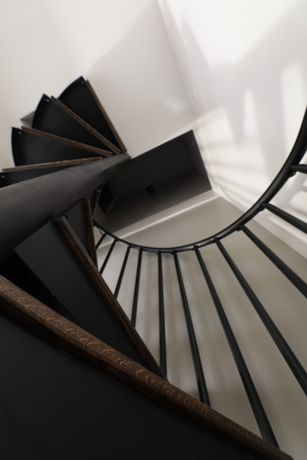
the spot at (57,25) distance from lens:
2.7 metres
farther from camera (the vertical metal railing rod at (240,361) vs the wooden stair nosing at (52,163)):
the wooden stair nosing
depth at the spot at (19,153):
2.4 metres
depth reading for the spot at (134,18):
2.6 metres
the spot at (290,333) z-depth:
1.2 metres
